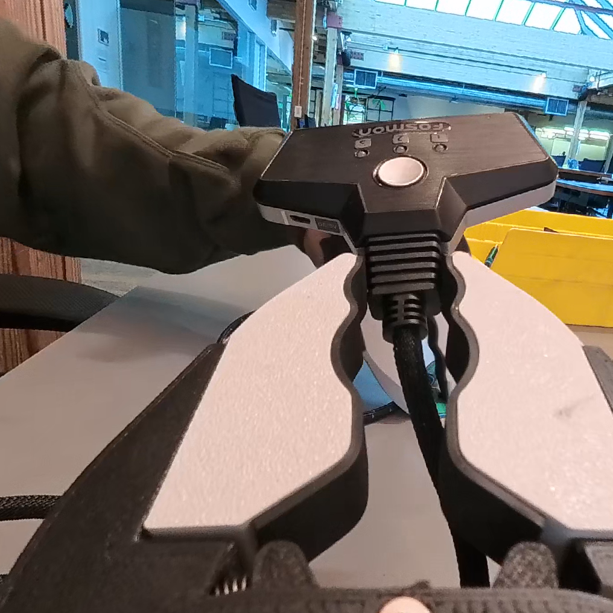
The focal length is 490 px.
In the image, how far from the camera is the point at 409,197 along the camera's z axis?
0.443 feet

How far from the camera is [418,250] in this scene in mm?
129

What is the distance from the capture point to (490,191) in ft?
0.46

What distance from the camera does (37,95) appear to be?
0.38 metres

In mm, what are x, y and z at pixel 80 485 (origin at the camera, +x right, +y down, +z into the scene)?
(-30, 25, 77)

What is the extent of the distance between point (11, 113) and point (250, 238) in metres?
0.18

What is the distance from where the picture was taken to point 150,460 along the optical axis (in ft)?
0.26

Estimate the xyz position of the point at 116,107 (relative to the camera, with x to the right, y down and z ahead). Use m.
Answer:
(-0.132, -0.148, 0.389)

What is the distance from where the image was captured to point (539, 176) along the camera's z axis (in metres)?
0.14

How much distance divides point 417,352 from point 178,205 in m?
0.30

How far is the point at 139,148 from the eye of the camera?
374 mm

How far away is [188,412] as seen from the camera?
8.6 cm

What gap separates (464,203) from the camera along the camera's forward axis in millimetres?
138

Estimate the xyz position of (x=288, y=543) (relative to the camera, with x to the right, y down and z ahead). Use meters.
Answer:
(-0.001, 0.029, 0.064)
